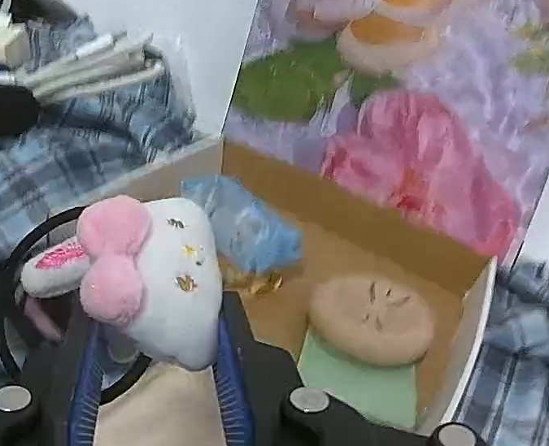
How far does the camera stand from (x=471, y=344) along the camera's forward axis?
0.26 m

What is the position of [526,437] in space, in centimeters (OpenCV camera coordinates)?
(15.2, 12.3, 24.5)

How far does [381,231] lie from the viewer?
36.4cm

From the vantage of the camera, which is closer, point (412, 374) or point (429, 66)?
point (412, 374)

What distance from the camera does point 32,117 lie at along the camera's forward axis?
153mm

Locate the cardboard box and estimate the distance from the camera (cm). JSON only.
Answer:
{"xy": [471, 333], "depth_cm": 27.2}

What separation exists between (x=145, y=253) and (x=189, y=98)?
0.49 meters

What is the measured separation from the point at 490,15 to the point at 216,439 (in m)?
0.35

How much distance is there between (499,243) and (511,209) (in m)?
0.03

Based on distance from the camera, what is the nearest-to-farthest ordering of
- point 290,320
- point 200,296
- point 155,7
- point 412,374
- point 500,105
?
point 200,296
point 412,374
point 290,320
point 500,105
point 155,7

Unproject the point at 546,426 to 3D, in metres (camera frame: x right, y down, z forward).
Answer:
(0.169, 0.121, 0.250)

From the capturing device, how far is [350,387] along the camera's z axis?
250 mm

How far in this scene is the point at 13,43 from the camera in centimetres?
44.1

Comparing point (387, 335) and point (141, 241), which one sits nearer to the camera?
point (141, 241)

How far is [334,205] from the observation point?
1.230 feet

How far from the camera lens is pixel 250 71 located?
451 mm

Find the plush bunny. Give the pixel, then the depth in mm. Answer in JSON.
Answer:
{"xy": [154, 284], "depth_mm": 100}

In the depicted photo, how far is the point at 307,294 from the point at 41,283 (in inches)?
8.99

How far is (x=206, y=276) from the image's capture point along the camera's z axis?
106 millimetres
